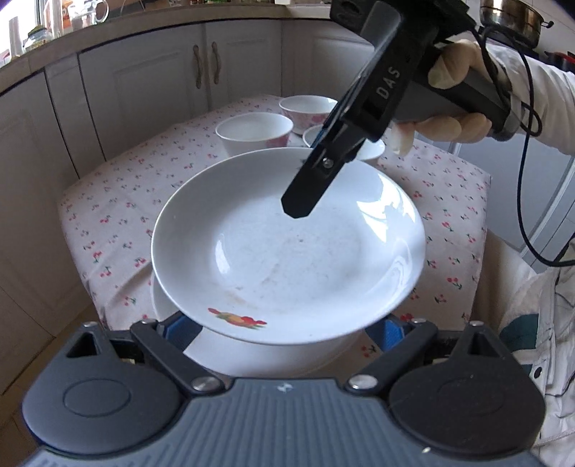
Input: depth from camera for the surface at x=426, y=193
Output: The depth is 34.4 centimeters.
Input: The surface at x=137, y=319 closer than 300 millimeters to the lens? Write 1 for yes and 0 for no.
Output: 1
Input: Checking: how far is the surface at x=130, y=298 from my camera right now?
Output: 22.7 centimeters.
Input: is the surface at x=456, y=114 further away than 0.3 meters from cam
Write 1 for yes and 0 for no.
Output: 0
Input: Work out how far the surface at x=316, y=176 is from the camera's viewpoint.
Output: I'd say 13.9 centimeters.
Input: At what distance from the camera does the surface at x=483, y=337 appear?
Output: Estimated at 7.3 centimeters.
